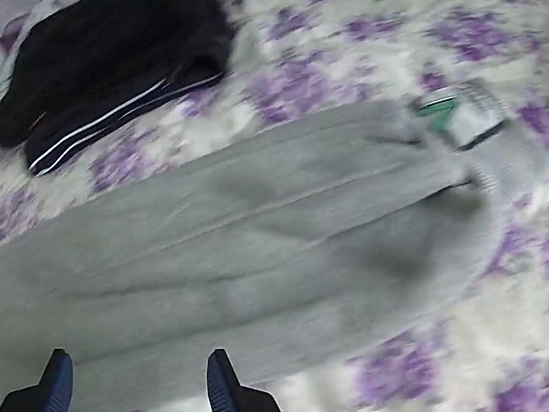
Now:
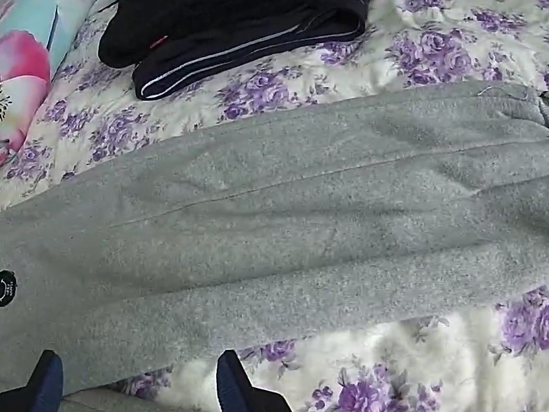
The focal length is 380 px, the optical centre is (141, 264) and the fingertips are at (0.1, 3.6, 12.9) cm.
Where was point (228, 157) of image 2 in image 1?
[83, 240]
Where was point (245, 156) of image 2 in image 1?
[95, 238]
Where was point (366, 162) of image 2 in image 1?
[198, 231]
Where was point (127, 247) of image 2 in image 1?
[17, 327]
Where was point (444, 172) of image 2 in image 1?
[272, 231]
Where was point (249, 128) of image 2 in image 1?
[103, 205]
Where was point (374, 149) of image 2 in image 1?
[207, 215]
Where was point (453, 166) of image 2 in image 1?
[280, 224]
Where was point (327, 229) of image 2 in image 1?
[167, 303]
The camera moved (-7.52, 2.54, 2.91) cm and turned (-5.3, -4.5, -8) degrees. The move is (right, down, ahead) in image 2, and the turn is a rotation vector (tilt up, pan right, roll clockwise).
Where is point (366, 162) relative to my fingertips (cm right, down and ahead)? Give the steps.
Same point in image 1: (198, 231)
Lens distortion: too large to triangulate
Estimated depth: about 19.0 cm
Right of the camera: about 13.3 cm
Down from the camera: about -6.0 cm
Offset = (right, down, depth) - fingertips = (13.3, -6.0, 19.0) - (0.1, 3.6, 12.9) = (13.2, -9.6, 6.1) cm
Is that point where the fingertips would close? no
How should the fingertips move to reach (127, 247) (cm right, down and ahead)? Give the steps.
Same point in image 1: (17, 327)
Lens distortion: too large to triangulate
Estimated depth: about 28.0 cm
Right of the camera = (x - centre x) * depth / focal length = (127 - 141) * 28.0 / 380 = -1.0 cm
Down from the camera = (y - centre y) * depth / focal length = (247 - 264) * 28.0 / 380 = -1.3 cm
Offset = (right, down, depth) - fingertips = (-1.0, -1.3, 28.0) - (0.1, 3.6, 12.9) = (-1.1, -4.9, 15.1) cm
Is that point where the fingertips would close? no
